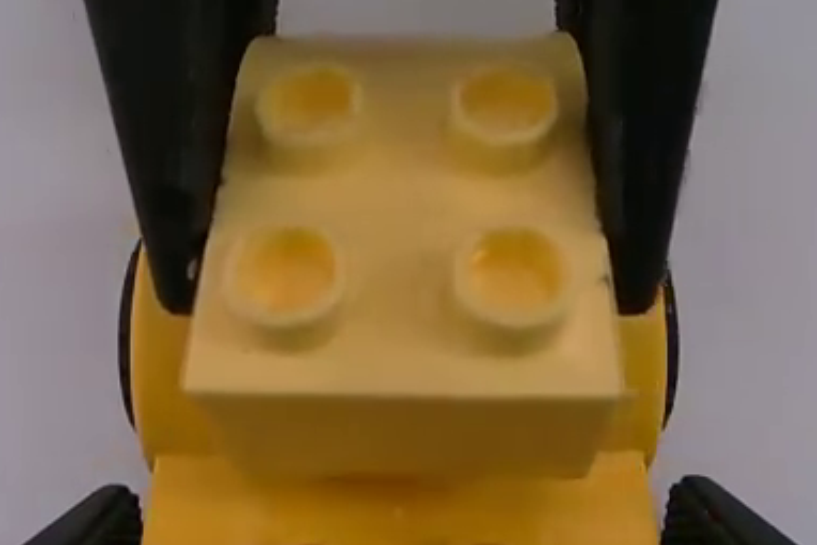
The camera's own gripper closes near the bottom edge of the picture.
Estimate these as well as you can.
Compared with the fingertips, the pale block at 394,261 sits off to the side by 0.1 centimeters to the left.
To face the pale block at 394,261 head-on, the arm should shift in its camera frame up.
